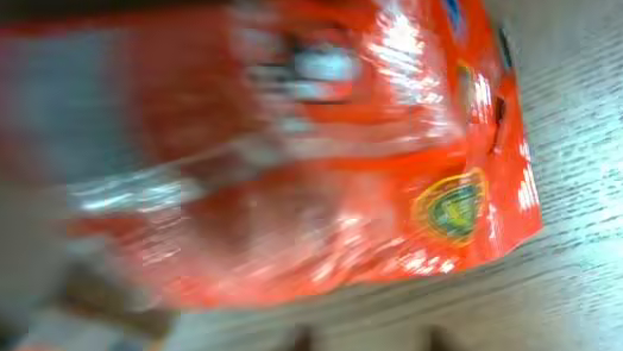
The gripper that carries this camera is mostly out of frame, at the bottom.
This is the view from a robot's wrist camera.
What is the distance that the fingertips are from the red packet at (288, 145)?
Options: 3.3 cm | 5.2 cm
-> 5.2 cm
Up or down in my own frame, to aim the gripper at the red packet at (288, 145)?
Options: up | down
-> up
